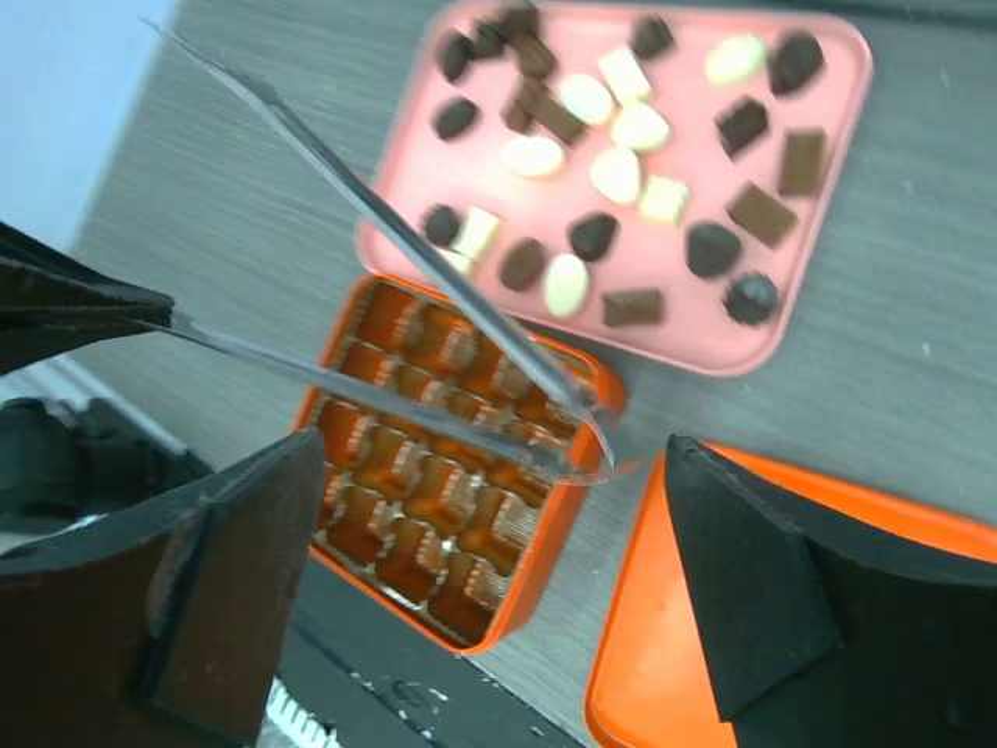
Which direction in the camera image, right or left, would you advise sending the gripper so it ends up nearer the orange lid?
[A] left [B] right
[B]
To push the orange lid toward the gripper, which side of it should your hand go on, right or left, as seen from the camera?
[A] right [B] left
[A]
